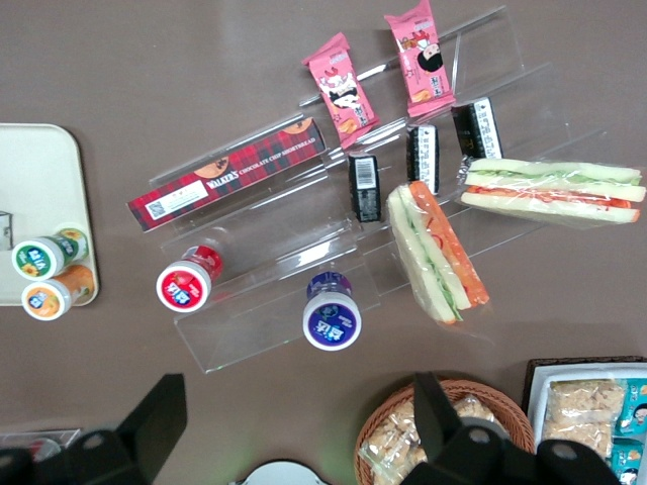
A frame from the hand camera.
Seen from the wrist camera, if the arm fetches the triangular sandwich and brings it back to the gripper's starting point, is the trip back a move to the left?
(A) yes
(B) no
A
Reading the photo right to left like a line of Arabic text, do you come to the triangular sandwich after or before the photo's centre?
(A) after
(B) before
B
